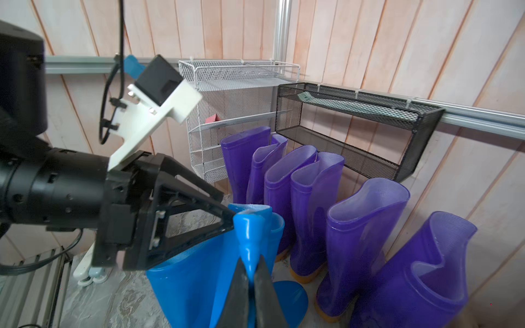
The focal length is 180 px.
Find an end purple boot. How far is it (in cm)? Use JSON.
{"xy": [363, 217], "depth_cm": 24.9}
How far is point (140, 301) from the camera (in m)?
0.403
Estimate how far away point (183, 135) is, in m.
0.598
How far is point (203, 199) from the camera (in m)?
0.168
